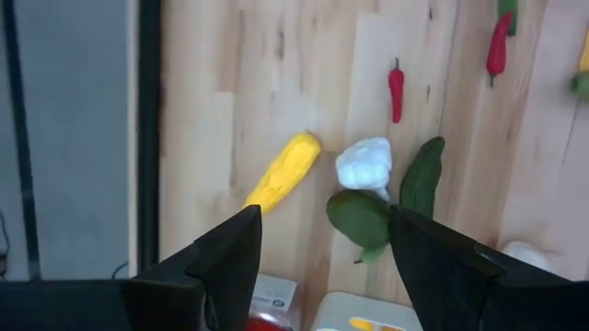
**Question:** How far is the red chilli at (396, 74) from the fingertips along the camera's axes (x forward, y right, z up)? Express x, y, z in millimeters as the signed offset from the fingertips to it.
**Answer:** [194, 91, 115]

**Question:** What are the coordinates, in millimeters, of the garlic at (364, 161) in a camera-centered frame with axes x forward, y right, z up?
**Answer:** [284, 64, 7]

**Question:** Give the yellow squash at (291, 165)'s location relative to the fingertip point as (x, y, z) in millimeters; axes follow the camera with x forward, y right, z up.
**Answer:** [199, -17, 23]

